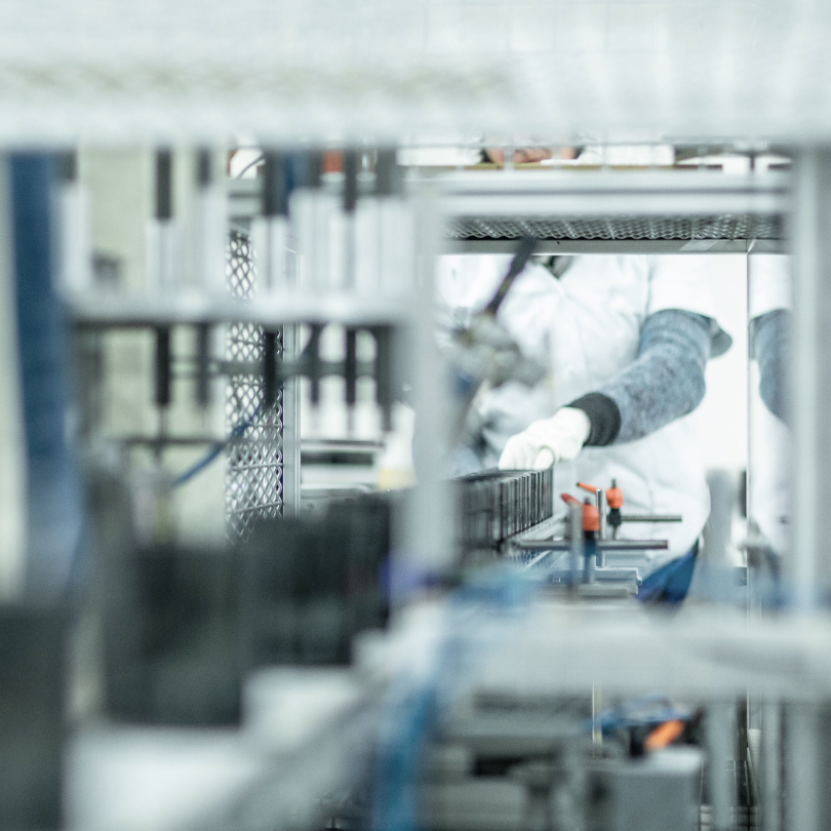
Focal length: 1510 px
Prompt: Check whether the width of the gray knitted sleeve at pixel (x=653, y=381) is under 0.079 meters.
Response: no

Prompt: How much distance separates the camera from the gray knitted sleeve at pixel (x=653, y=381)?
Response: 2.78 meters

